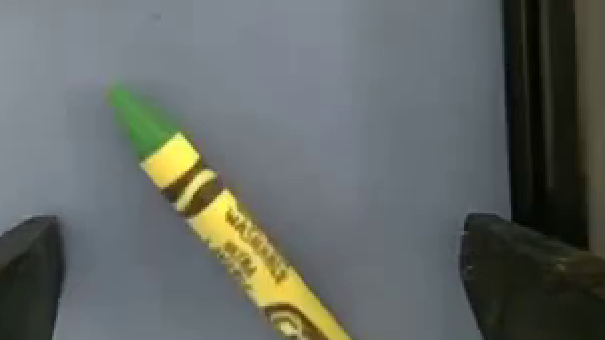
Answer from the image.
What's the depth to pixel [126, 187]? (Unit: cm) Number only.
10.1
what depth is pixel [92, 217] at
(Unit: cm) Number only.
10.1
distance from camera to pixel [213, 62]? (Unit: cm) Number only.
10.0
